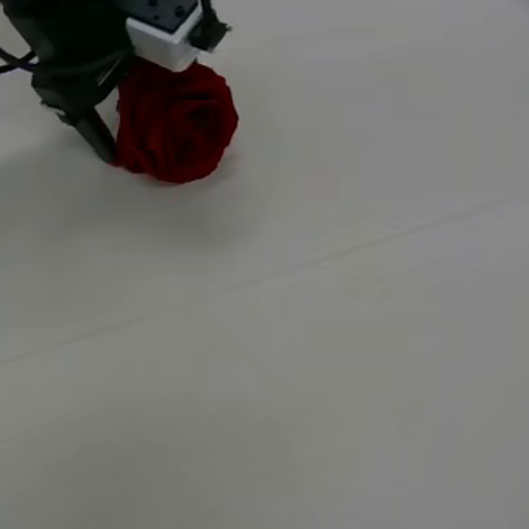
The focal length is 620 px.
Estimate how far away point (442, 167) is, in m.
0.42
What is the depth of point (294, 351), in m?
0.38
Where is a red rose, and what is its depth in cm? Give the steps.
Location: (161, 124)
Opposite edges: (120, 118), (235, 127)
Size in the image = √((235 - 120)² + (127 - 118)²) = 115 px
Physical size ≈ 8.1 cm
Distance from the camera = focal length × physical size / size in the image = 620 × 8.1 / 115 = 43.7 cm
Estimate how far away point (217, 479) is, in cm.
34.8
